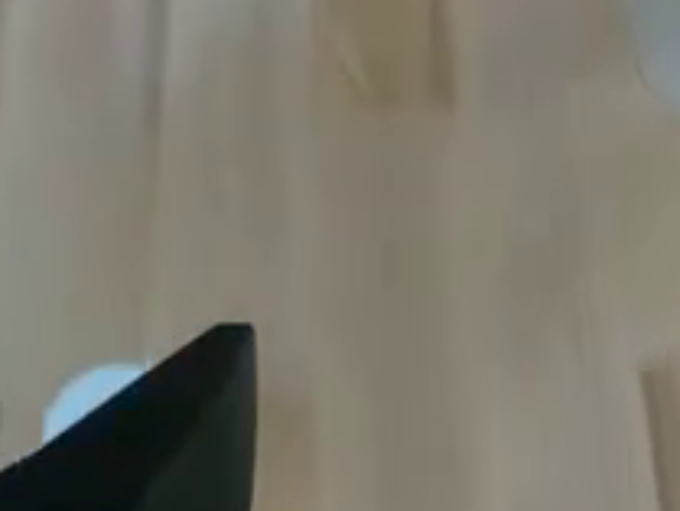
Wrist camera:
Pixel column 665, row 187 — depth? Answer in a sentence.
Pixel column 665, row 187 has a depth from the camera of 30.9 centimetres.
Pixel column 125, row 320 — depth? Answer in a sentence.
Pixel column 125, row 320 has a depth from the camera of 27.8 centimetres.
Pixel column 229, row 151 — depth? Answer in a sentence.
Pixel column 229, row 151 has a depth from the camera of 30.2 centimetres.
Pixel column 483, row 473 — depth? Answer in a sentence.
Pixel column 483, row 473 has a depth from the camera of 26.8 centimetres.
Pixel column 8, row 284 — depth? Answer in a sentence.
Pixel column 8, row 284 has a depth from the camera of 27.9 centimetres.
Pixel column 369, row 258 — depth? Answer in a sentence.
Pixel column 369, row 258 has a depth from the camera of 29.1 centimetres.
